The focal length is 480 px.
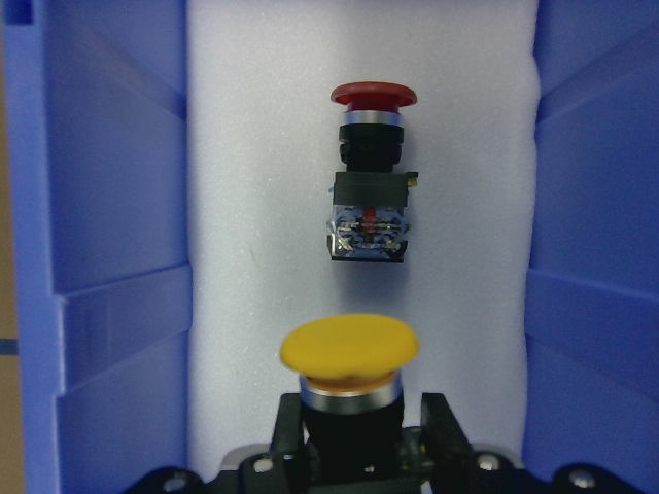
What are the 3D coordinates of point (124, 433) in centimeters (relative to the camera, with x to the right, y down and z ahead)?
(-8.1, 7.3, 18.4)

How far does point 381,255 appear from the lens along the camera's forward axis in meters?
0.206

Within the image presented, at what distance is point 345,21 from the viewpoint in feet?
0.720

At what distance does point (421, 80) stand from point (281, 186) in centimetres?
8.3

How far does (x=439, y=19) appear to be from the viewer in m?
0.219

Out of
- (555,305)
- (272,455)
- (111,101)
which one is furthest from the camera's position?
(555,305)

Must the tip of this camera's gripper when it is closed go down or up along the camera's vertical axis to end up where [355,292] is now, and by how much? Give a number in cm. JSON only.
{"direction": "up", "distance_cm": 3.6}

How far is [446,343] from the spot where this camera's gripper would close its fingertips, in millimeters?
86

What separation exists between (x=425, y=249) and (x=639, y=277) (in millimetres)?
93

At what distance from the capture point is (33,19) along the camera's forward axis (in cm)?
13.7

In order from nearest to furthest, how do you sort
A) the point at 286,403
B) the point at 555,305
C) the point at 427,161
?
the point at 286,403 → the point at 555,305 → the point at 427,161

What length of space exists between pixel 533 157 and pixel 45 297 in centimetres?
20.7

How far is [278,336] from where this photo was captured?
236 mm

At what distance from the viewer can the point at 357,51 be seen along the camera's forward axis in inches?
8.70

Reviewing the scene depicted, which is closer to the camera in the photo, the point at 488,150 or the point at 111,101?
the point at 111,101

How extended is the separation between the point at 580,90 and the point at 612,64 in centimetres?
1.9

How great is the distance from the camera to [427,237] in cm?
23.0

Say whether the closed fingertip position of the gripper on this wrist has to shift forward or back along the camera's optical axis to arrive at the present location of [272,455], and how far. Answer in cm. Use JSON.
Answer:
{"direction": "back", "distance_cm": 4.5}

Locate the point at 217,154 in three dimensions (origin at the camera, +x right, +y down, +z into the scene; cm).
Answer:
(-5.6, -4.4, 23.0)

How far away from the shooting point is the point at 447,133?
226 millimetres

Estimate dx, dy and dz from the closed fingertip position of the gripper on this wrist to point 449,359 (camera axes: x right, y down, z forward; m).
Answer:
(0.045, -0.003, 0.074)

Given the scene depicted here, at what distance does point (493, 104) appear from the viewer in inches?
8.83

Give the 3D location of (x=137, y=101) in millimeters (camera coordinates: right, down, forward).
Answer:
(-78, -58, 189)

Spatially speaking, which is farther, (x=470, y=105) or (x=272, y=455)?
(x=470, y=105)

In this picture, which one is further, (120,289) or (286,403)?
(120,289)

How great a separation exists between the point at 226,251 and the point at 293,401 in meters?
0.105

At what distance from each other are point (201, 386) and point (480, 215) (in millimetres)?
162
